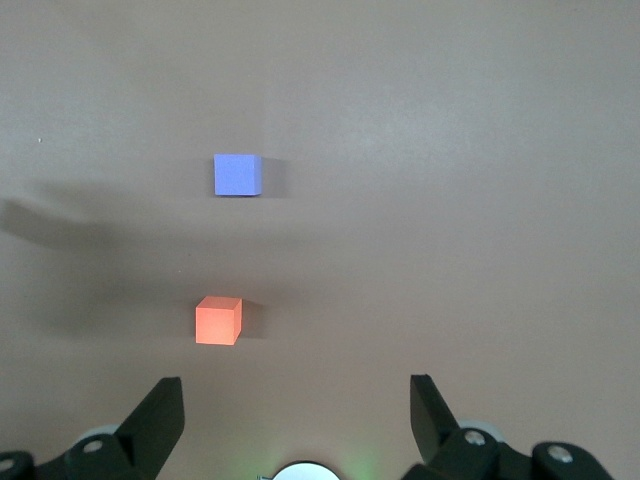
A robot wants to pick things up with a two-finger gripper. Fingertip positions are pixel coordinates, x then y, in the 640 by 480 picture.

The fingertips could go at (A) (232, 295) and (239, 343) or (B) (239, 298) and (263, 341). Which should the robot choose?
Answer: A

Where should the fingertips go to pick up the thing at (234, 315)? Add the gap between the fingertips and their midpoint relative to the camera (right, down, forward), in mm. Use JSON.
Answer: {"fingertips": [[194, 318], [246, 317]], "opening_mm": 87, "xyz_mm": [-170, 128, 647]}

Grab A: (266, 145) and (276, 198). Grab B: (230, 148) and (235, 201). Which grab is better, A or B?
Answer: B

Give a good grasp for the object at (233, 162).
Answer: [[211, 171], [268, 172]]

